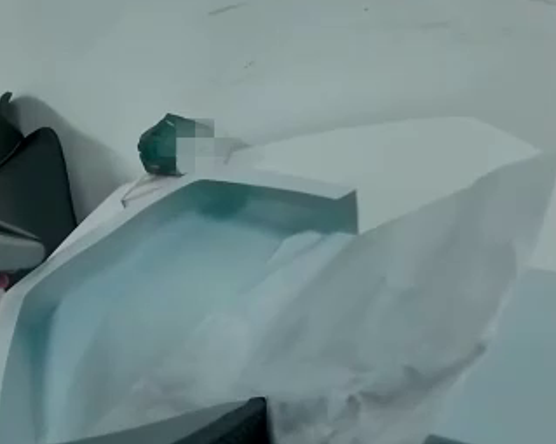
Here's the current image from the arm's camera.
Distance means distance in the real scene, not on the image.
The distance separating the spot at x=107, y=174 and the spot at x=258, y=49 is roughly 53.3 centimetres.
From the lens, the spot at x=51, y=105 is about 59.3 centimetres away.
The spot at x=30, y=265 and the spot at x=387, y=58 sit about 73.0 centimetres from each other.
